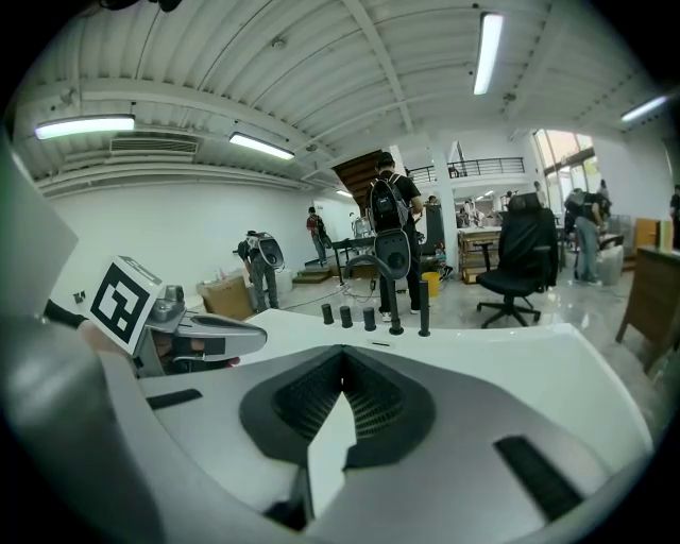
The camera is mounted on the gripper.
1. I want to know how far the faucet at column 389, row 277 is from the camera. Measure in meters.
0.50
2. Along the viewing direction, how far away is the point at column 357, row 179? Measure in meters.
3.88
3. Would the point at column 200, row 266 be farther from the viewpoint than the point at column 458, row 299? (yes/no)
Yes.
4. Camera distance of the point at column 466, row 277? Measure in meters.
2.00
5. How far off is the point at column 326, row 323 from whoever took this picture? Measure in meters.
0.67
